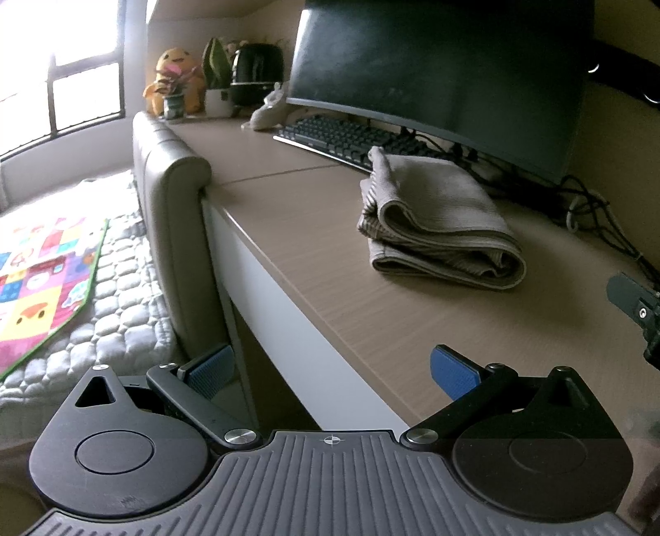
Under 60 centimeters from the camera, the folded beige ribbed garment at (437, 222)? (yes/no)
=> Yes.
How far back from the lens is the plush toy at (177, 59), in centimeters?
=> 108.9 centimeters.
Can you tell how far the wooden desk at (330, 256) is from the camera, in centimeters?
=> 29.2 centimeters.
Quick check: how far is the keyboard at (338, 138) from the plush toy at (177, 59), in centimeters?
=> 119.0 centimeters.
Is the padded headboard at (173, 205) less than 30 centimeters away from where the picture was taken? (yes/no)
=> No.
Estimate the camera's range to the large monitor at (437, 69). Use centimeters.
=> 41.7 centimeters.
